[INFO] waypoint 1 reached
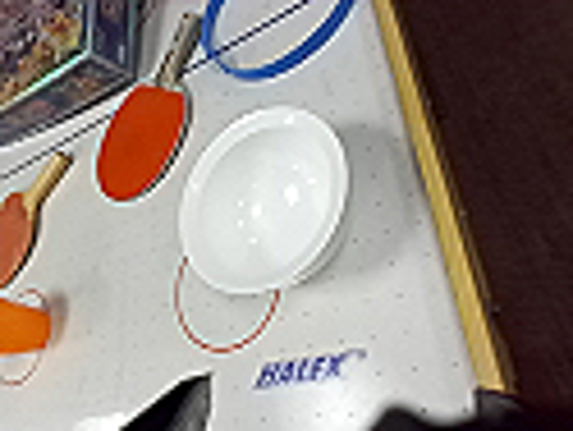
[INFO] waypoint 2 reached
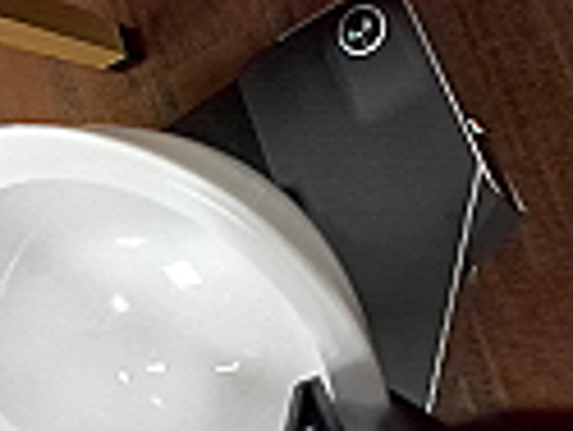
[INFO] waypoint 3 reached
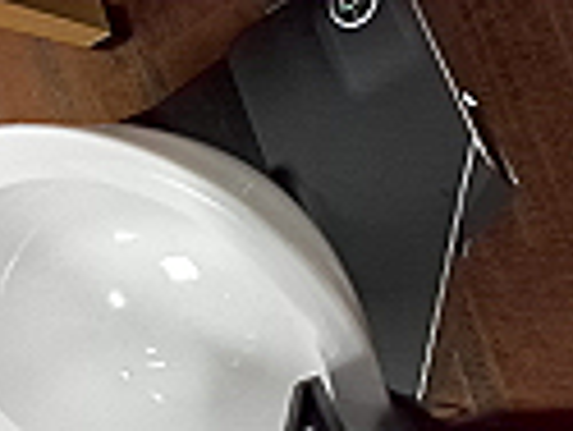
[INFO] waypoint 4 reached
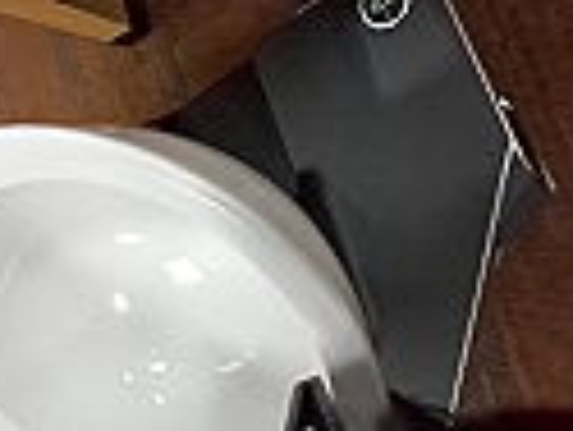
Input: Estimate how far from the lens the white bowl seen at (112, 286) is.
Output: Approx. 16.2cm
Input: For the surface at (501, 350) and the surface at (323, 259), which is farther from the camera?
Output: The surface at (501, 350)
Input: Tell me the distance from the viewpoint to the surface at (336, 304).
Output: Approx. 12.7cm
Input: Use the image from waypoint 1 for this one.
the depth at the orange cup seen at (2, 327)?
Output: Approx. 45.5cm
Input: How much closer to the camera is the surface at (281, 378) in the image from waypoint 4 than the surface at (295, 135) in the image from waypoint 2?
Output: 34.9cm
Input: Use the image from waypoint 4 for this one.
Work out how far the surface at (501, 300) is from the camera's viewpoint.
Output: Approx. 70.0cm
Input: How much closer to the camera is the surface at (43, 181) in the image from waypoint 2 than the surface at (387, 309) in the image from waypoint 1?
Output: 15.2cm
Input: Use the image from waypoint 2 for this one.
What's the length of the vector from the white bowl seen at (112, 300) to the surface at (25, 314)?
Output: Approx. 3.2cm
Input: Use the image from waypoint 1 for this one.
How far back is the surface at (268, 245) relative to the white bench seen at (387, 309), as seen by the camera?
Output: Approx. 5.6cm
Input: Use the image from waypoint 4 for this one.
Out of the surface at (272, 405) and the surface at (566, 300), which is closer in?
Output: The surface at (272, 405)
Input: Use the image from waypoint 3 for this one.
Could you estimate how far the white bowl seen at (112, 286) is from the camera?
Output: Approx. 16.1cm
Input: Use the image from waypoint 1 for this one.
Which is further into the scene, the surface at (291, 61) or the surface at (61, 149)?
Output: The surface at (61, 149)
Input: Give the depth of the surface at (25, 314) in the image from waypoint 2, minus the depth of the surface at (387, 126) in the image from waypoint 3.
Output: -29.1cm
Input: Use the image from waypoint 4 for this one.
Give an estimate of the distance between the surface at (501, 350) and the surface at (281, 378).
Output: Approx. 68.7cm
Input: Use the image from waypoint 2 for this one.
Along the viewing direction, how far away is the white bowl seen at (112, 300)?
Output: Approx. 16.3cm
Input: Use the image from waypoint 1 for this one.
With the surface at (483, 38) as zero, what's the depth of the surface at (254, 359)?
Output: Approx. -76.3cm
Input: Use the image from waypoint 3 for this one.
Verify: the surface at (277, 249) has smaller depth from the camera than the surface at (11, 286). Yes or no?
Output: Yes
